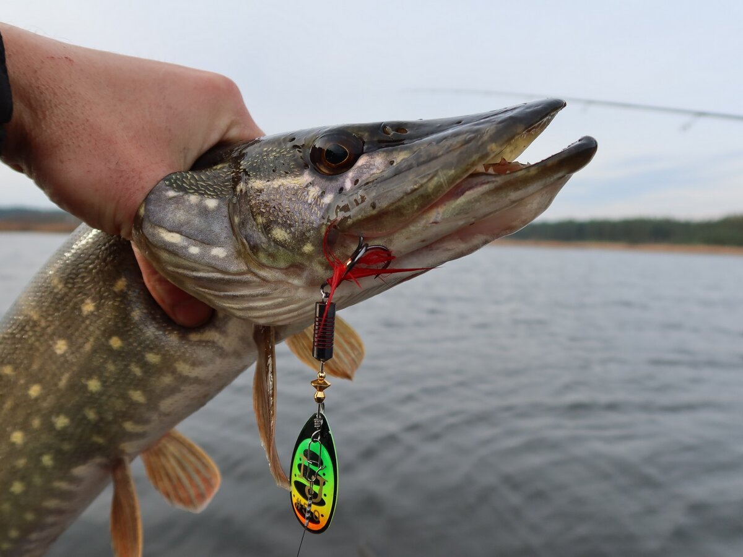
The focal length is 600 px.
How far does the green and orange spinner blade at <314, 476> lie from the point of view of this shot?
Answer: 0.175 m
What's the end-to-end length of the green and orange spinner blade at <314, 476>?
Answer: 0.035 m
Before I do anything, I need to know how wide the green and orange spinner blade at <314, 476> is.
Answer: 0.014 m
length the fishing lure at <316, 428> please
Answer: 0.091 m
